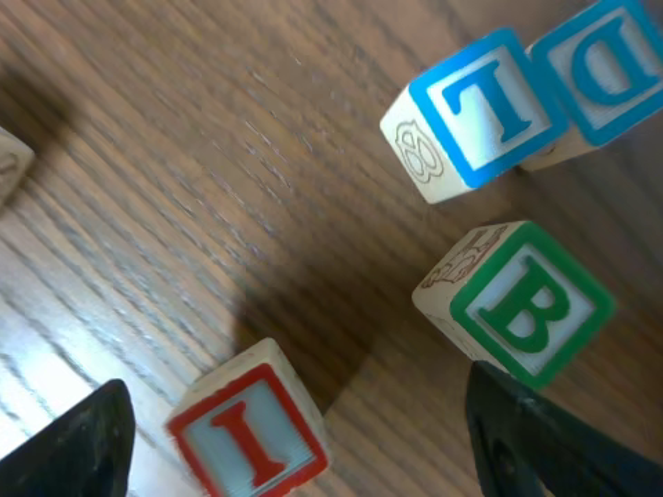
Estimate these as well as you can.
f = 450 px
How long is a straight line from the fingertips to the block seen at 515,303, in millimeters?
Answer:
59 mm
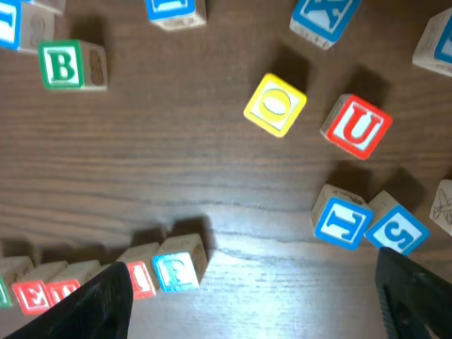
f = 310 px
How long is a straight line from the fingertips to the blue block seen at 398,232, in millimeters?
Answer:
142 mm
